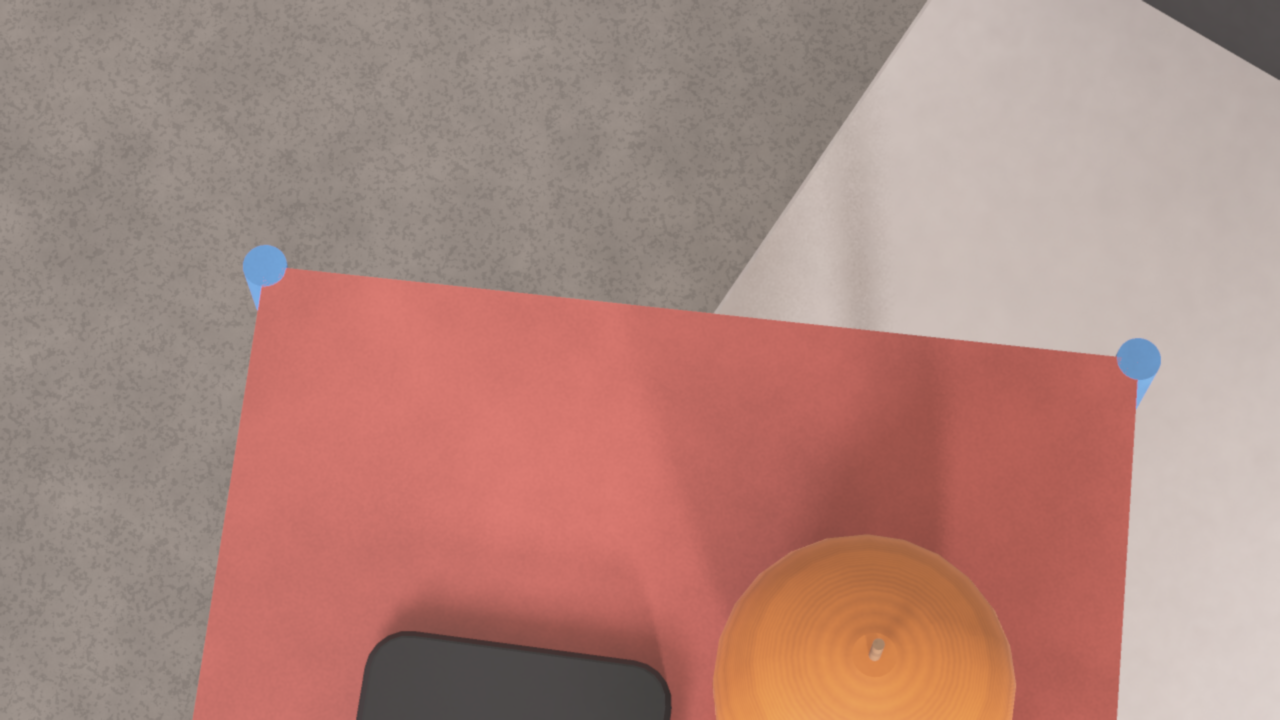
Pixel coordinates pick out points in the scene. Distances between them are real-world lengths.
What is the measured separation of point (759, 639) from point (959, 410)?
0.099 meters

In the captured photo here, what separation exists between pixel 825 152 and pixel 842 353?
2.335ft

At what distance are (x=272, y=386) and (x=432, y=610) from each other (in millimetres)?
67

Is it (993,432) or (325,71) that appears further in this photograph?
(325,71)

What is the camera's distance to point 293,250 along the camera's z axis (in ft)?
7.825

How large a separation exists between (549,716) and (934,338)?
130 millimetres

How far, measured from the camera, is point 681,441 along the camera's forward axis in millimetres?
699

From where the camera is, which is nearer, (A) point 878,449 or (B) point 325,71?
(A) point 878,449

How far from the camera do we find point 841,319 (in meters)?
1.383

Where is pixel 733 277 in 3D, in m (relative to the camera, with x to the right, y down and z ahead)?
(0.075, -0.066, 2.381)

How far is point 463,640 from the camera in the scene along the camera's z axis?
677 millimetres

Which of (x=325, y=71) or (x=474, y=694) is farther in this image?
(x=325, y=71)

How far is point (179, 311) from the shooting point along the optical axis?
2.368 m

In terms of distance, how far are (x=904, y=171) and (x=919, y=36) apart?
70 millimetres

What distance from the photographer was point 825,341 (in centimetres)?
70.7

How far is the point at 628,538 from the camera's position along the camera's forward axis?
69.2 cm

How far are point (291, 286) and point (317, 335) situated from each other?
14mm

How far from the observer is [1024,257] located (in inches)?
54.87

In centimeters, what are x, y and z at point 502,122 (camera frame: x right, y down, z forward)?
(-11.2, -19.3, 242.1)

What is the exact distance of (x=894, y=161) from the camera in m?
1.408

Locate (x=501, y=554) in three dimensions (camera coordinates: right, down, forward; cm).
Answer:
(-3.2, 4.5, 69.1)
